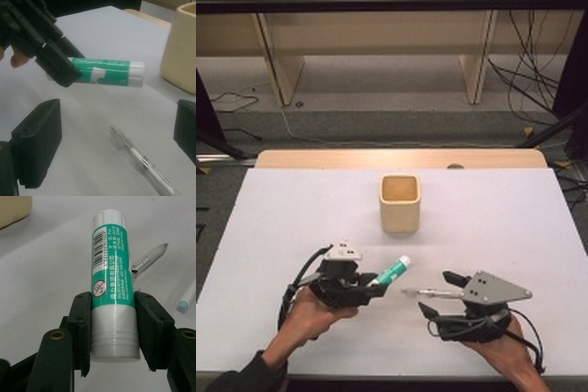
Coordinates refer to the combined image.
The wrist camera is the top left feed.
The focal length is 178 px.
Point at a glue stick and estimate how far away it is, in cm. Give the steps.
Location: (109, 73)
Endpoints: (78, 70), (143, 75)
Span in pixels = √((143 − 78)² + (75 − 70)²) = 65 px
Physical span ≈ 6.0 cm
Distance from the camera = focal length × physical span / span in pixels = 178 × 6.0 / 65 = 16.4 cm
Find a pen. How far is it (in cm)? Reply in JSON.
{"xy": [141, 160], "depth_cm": 19.0}
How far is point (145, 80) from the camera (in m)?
0.305
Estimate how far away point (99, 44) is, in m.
0.395
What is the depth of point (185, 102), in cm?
9.2
